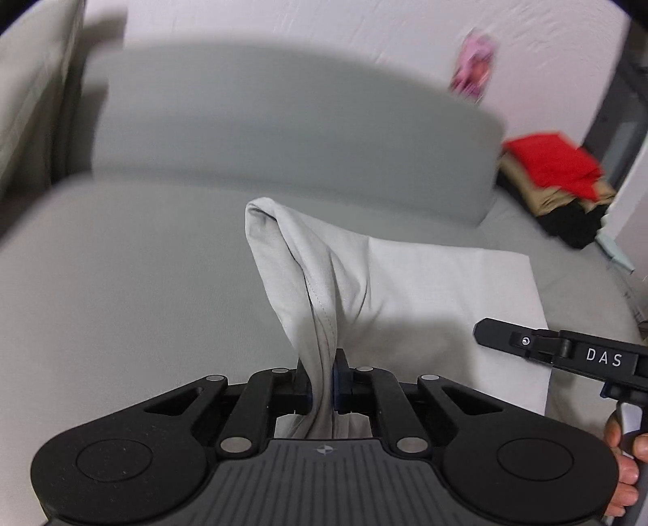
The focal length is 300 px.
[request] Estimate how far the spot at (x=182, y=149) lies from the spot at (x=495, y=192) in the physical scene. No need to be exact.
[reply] 65 centimeters.
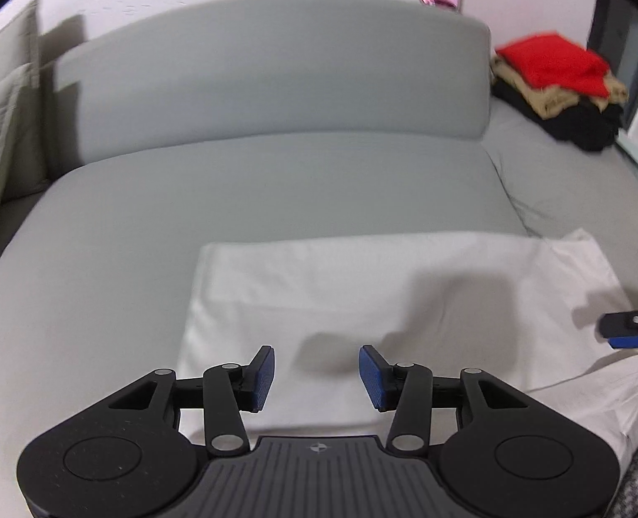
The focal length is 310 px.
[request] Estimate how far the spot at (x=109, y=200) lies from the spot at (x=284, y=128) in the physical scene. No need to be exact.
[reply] 30 centimeters.
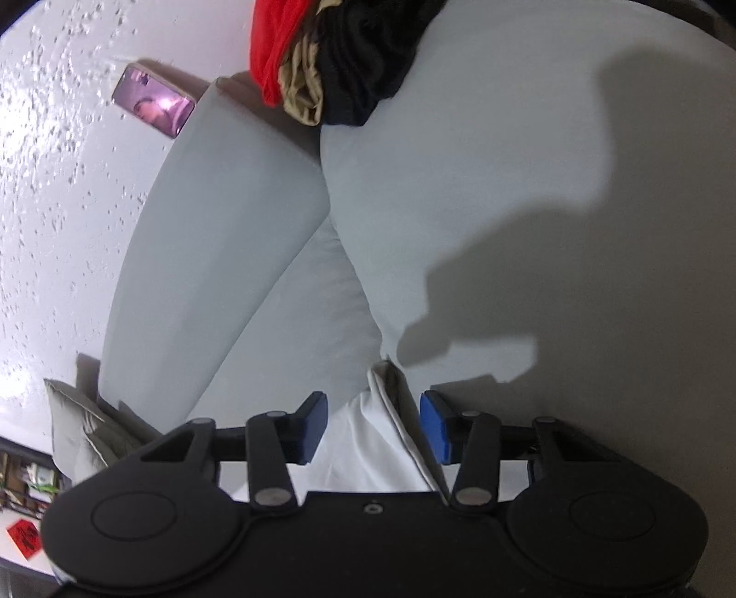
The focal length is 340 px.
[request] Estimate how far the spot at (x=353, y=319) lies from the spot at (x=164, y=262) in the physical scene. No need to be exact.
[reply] 41 centimeters.
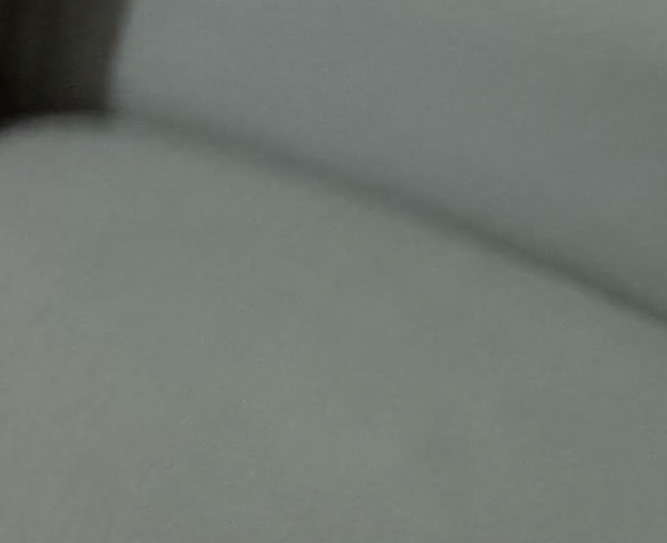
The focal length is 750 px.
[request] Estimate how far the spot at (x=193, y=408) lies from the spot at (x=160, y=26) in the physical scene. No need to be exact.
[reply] 31 centimeters.
